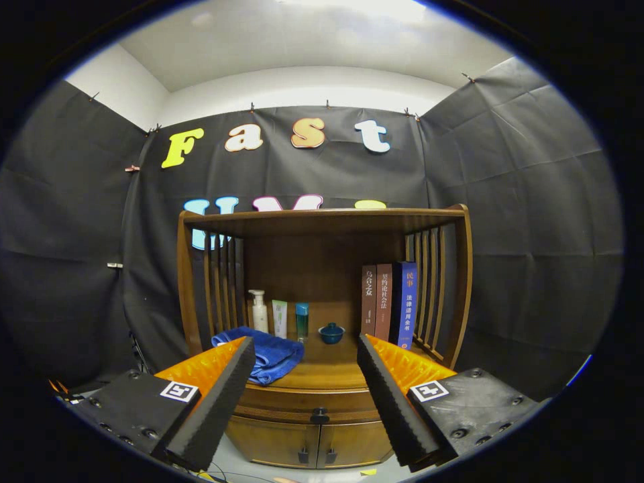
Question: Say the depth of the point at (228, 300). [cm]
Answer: Approximately 55.7 cm

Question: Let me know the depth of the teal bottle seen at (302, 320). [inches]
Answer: Approximately 23.1 in

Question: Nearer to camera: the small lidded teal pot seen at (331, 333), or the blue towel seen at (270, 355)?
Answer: The blue towel

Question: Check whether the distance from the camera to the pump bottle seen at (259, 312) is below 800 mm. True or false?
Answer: True

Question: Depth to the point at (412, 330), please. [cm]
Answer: Approximately 47.7 cm

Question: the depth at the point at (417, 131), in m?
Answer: Approximately 1.317 m

